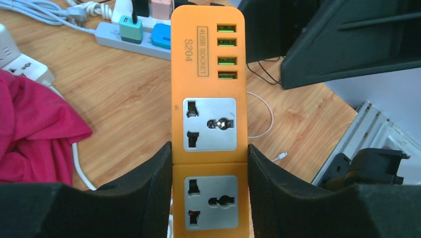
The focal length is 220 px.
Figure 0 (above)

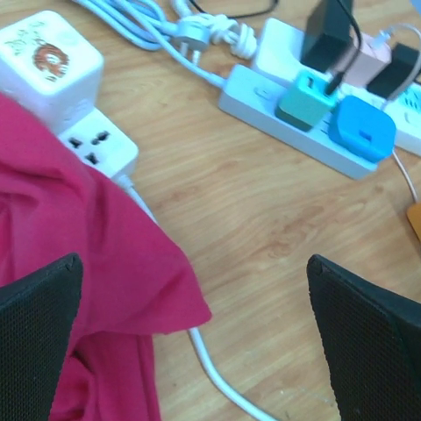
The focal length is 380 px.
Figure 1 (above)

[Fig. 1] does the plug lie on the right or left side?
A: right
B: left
A
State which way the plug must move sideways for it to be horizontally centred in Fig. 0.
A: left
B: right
B
